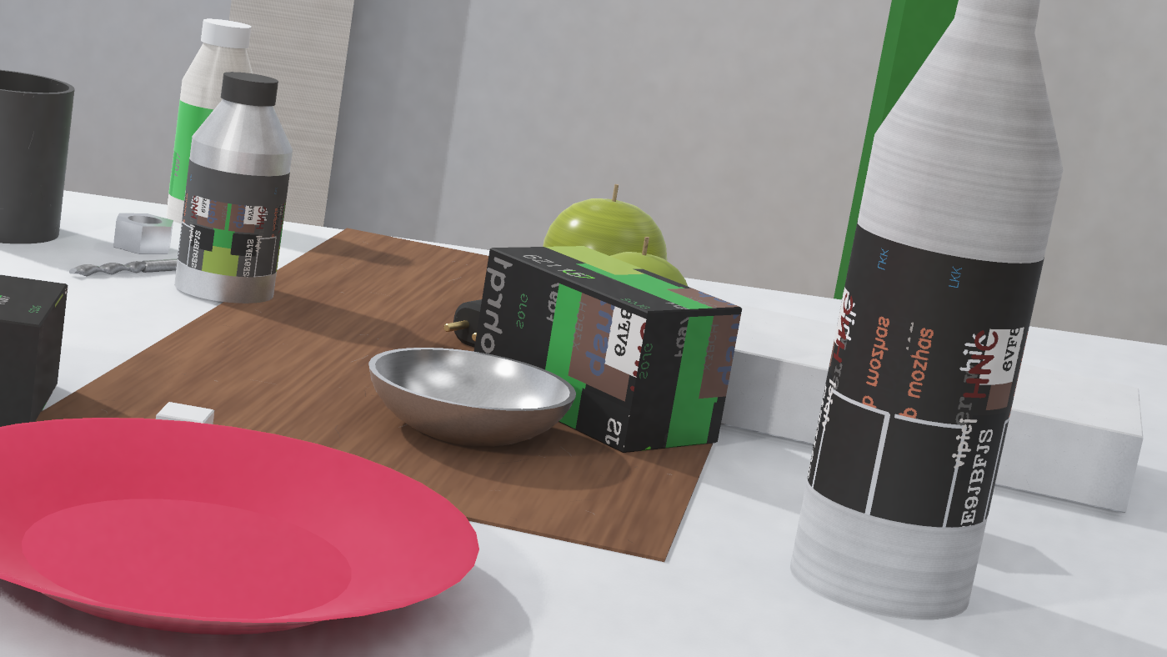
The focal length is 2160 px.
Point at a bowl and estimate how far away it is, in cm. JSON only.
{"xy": [470, 388], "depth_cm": 105.2}
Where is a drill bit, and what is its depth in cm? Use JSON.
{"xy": [127, 267], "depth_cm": 121.0}
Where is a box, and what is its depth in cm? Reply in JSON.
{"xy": [613, 343], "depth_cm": 102.8}
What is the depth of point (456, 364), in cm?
105.5
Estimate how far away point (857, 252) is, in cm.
86.7
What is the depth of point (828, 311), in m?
1.42
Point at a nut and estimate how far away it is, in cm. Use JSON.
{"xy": [142, 233], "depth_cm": 126.1}
